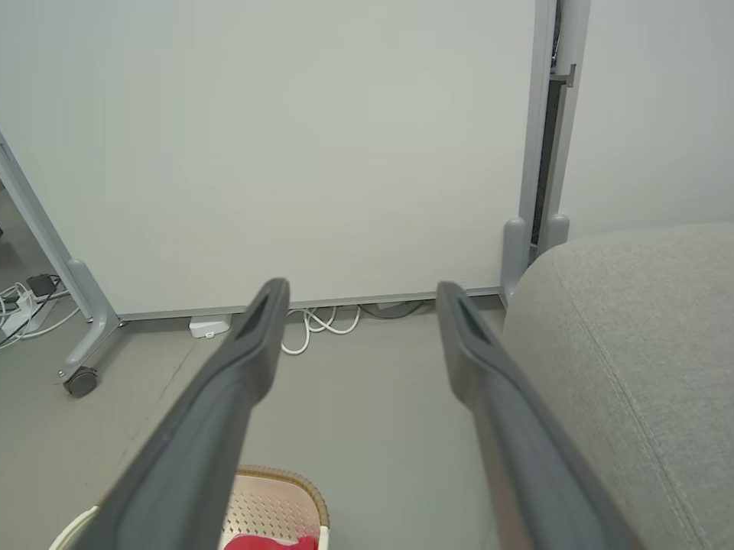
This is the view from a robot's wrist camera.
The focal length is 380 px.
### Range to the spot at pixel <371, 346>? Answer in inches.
Roughly 32.3 in

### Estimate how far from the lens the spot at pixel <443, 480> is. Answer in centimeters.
Roughly 56.5 cm

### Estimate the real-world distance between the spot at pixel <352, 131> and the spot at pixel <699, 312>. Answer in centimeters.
Roughly 53.6 cm

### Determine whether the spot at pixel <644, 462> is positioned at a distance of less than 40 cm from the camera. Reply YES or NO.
YES

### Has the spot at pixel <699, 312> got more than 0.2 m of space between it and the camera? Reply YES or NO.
YES

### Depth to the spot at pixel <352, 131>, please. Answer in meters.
Roughly 0.642 m

